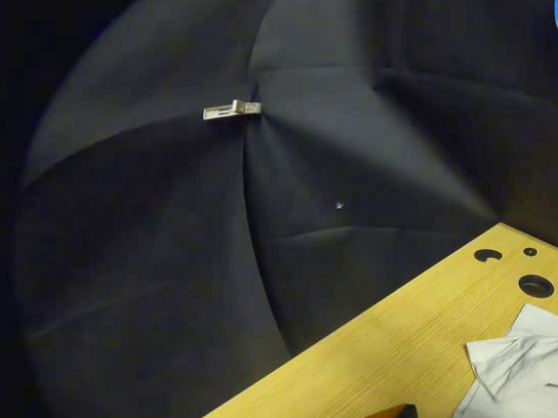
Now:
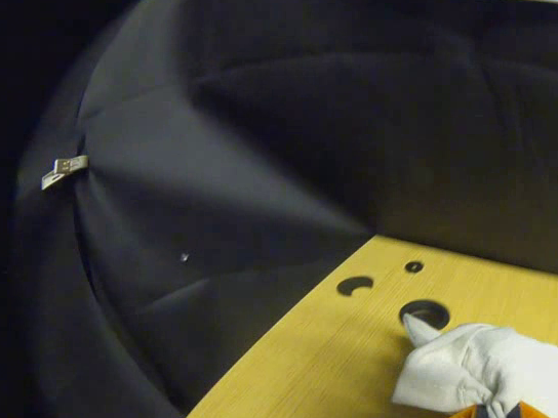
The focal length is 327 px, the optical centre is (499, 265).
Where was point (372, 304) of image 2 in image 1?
[498, 272]
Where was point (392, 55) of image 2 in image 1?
out of view
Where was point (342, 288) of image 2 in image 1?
[477, 255]
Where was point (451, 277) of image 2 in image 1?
[556, 265]
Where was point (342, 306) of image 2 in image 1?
[475, 269]
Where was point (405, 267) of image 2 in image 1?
[523, 251]
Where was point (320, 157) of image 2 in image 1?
[483, 159]
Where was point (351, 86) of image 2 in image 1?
[524, 118]
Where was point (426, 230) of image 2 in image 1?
[541, 226]
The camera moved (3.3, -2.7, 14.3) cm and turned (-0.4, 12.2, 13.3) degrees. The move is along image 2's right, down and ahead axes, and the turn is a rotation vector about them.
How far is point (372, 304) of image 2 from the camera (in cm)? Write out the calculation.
Match in image 1: (498, 272)
Lens distortion: too large to triangulate
Depth by eye ≈ 33.6 cm
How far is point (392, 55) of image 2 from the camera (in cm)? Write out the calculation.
Match in image 1: out of view, so can't triangulate
Depth by eye ≈ 20.4 cm
